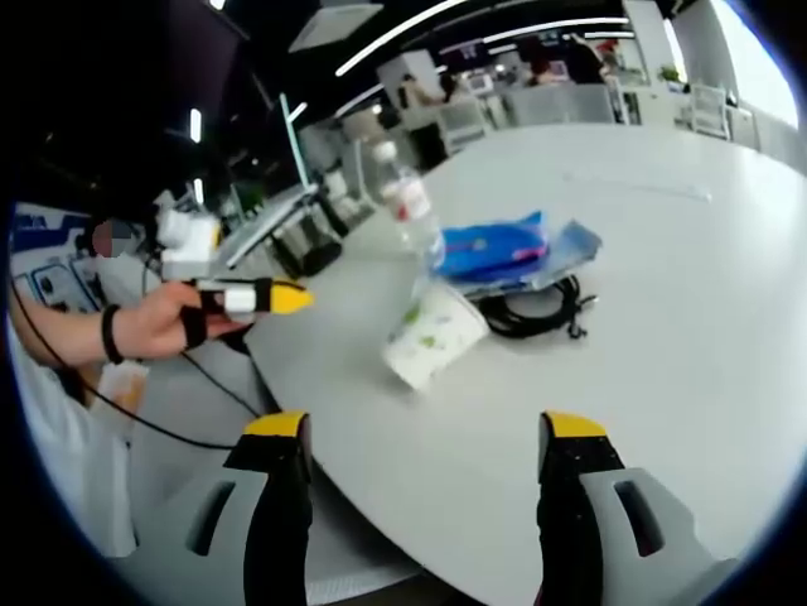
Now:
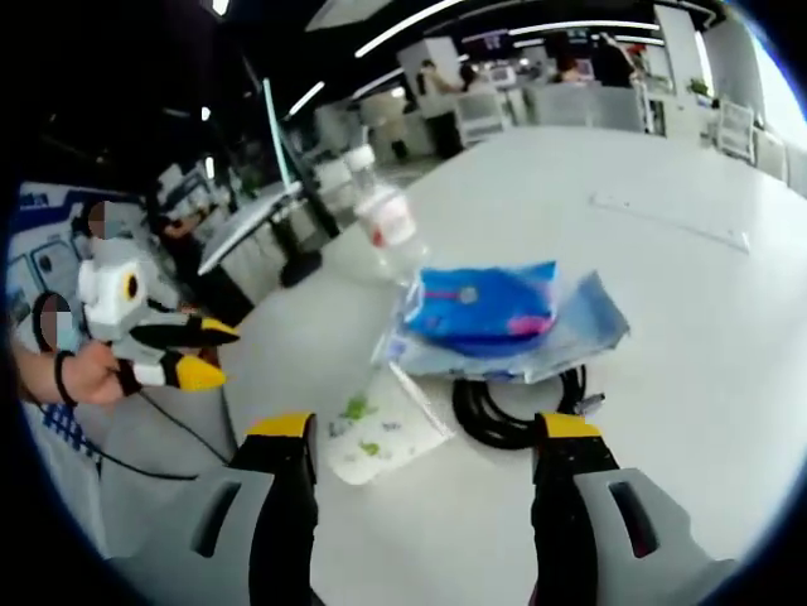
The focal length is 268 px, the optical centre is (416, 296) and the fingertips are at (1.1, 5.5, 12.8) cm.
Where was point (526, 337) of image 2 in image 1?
[529, 261]
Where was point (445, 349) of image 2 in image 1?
[468, 281]
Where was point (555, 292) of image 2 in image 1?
[544, 231]
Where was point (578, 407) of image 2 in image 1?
[576, 303]
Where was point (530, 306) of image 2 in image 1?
[527, 242]
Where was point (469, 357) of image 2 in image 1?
[488, 282]
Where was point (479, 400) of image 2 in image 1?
[502, 311]
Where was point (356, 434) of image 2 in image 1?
[415, 333]
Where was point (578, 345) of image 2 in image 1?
[567, 260]
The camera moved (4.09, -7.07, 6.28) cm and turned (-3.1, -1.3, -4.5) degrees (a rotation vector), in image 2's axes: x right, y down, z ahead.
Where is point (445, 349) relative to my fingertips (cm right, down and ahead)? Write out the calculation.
Same point in image 1: (468, 281)
Lens distortion: small
With the camera's turn undone = (468, 281) rotated by (3.1, 1.3, 4.5) degrees = (476, 271)
Parallax in y = 271 - 349 = -78 px
Pixels from centre = 271 - 296 = -25 px
Depth = (focal length * move down - pixels from centre * move ahead) / parallax = (268 * (-7.07) - (-25) * 6.28) / (-78) = (-1894.76 - (-157)) / (-78) = -1737.76 / (-78) = 22.3 cm
Right of the camera = (x - centre x) * depth / focal length = (445 - 416) * 22.3 / 268 = 2.4 cm
Down from the camera = (y - centre y) * depth / focal length = (349 - 296) * 22.3 / 268 = 4.4 cm
From the fingertips = (right, down, depth) - fingertips = (2.4, 4.4, 22.3) - (1.1, 5.5, 12.8) = (1.3, -1.1, 9.5) cm
Is that point where the fingertips would close? no
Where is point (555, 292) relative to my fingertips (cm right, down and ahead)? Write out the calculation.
Same point in image 1: (544, 231)
Lens distortion: too large to triangulate
Depth ~ 18.9 cm
Right of the camera ~ 10.8 cm
Down from the camera ~ -0.2 cm
From the fingertips = (right, down, depth) - fingertips = (10.8, -0.2, 18.9) - (1.1, 5.5, 12.8) = (9.7, -5.7, 6.1) cm
Is that point where the fingertips would close? no
